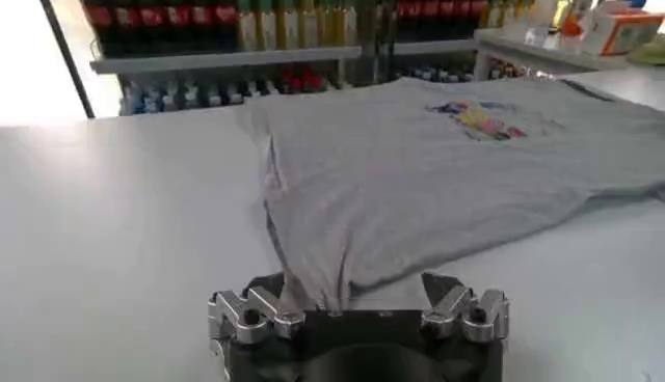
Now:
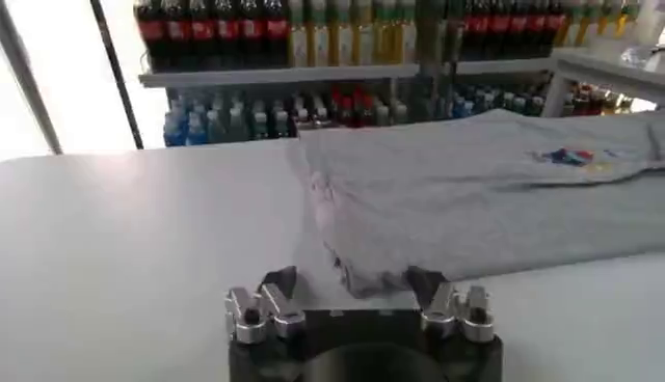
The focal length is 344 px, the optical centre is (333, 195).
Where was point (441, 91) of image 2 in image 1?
[381, 71]
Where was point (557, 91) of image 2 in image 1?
[480, 68]
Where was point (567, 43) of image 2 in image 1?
[490, 25]
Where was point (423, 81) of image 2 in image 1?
[366, 62]
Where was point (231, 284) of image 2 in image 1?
[196, 193]
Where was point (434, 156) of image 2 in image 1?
[353, 112]
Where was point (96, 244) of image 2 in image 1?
[89, 178]
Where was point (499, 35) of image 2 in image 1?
[430, 19]
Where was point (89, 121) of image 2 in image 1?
[36, 113]
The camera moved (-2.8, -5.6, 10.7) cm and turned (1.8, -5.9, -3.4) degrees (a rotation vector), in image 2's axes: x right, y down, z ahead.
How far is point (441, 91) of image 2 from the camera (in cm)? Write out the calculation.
Match in image 1: (381, 71)
Lens distortion: small
Corrected for the turn = (381, 71) rotated by (-1.8, 5.9, 3.4) degrees = (424, 85)
Shift in x = 424 − 441 = -17 px
Pixels from centre = 424 − 333 = 91 px
Depth = (focal length × move right − pixels from centre × move ahead) / shift = (344 × (-2.8) − 91 × 10.7) / (-17) = (-963.2 − 973.7) / (-17) = -1936.9 / (-17) = 113.9 cm
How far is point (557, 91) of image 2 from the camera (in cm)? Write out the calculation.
Match in image 1: (480, 68)
Lens distortion: small
Corrected for the turn = (480, 68) rotated by (-1.8, 5.9, 3.4) degrees = (529, 84)
Shift in x = 529 − 557 = -28 px
Pixels from centre = 529 − 333 = 196 px
Depth = (focal length × move right − pixels from centre × move ahead) / shift = (344 × (-2.8) − 196 × 10.7) / (-28) = (-963.2 − 2097.2) / (-28) = -3060.4 / (-28) = 109.3 cm
